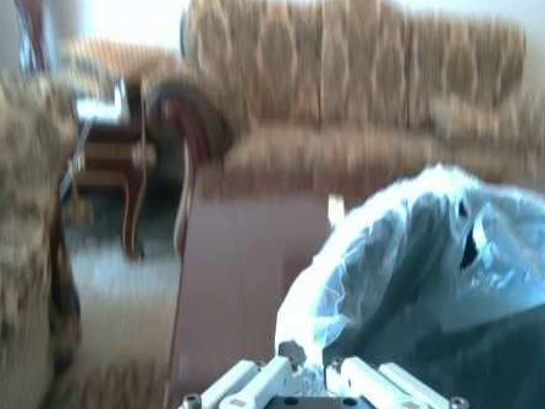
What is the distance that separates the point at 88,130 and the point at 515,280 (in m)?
1.75

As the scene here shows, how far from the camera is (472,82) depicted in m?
2.39

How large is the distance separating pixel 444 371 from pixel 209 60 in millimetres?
2145

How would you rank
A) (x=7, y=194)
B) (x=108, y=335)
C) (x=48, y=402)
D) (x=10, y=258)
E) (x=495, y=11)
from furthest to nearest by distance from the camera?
(x=495, y=11)
(x=108, y=335)
(x=48, y=402)
(x=7, y=194)
(x=10, y=258)

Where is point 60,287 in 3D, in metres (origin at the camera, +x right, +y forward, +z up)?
(-0.661, 1.255, -0.195)

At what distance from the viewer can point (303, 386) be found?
16.3cm

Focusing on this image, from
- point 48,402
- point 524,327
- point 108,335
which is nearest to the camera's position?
point 524,327

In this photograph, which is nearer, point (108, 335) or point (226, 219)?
point (226, 219)

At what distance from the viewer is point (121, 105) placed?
1727 mm

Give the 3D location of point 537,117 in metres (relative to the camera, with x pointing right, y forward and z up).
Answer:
(1.470, 2.127, 0.363)

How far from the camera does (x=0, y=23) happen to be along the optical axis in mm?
2350

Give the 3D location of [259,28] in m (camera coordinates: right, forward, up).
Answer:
(-0.070, 2.225, 0.735)

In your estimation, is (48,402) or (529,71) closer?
(48,402)

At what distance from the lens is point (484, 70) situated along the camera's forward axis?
7.849 feet

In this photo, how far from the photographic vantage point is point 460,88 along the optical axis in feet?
7.83

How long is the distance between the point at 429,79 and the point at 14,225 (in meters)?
2.19

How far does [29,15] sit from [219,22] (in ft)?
3.23

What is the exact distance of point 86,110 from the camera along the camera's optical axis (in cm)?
174.9

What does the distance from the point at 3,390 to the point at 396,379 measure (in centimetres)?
104.1

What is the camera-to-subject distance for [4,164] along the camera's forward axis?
42.42 inches

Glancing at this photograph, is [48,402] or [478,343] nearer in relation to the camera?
[478,343]

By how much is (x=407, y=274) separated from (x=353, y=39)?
2236mm

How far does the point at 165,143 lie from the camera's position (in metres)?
1.71
